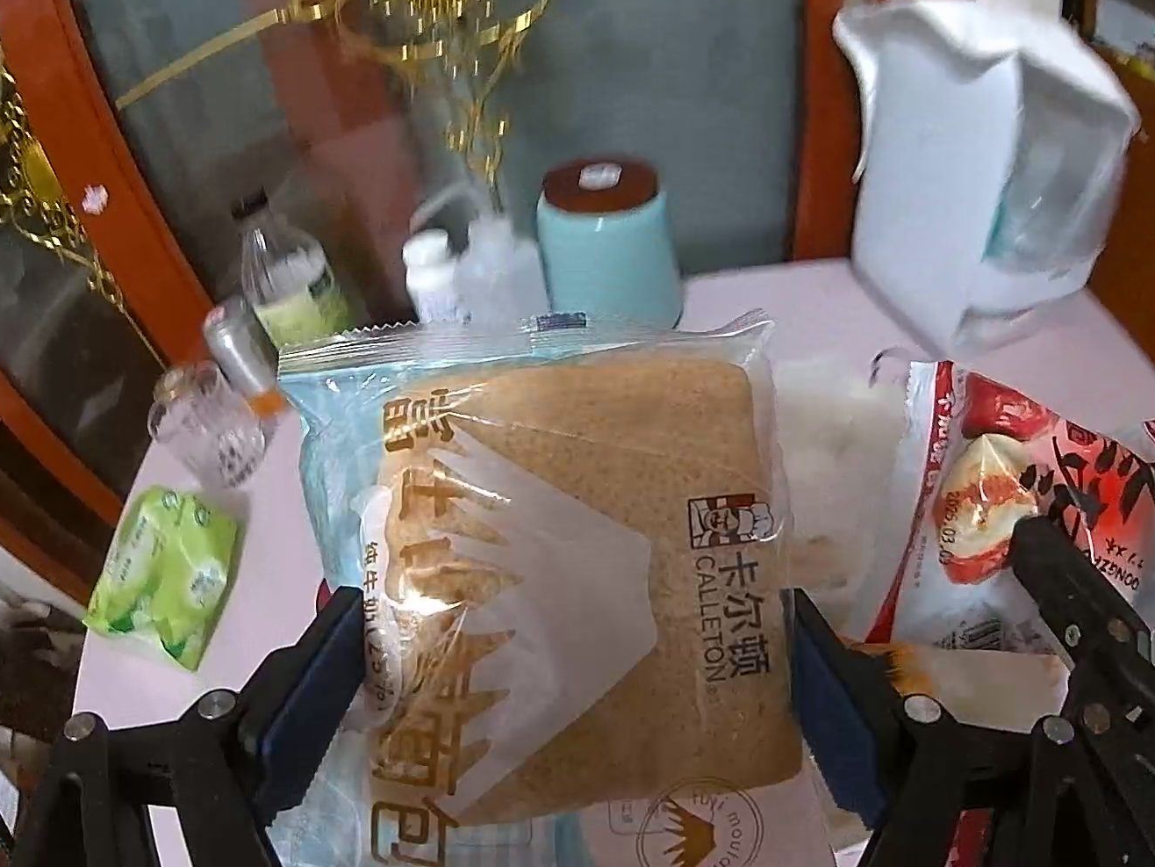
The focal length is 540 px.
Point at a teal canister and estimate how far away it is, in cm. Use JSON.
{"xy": [603, 228], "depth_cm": 34.7}
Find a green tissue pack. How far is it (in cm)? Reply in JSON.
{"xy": [169, 566], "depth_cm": 32.1}
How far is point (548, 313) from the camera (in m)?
0.413
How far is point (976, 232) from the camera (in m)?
0.273
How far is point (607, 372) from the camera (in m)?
0.128
